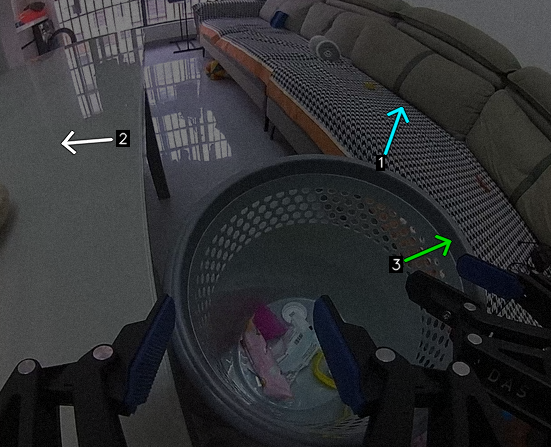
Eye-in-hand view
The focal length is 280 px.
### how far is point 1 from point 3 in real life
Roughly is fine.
990 millimetres.

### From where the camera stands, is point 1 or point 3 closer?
Point 3.

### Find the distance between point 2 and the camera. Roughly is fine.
226 millimetres.

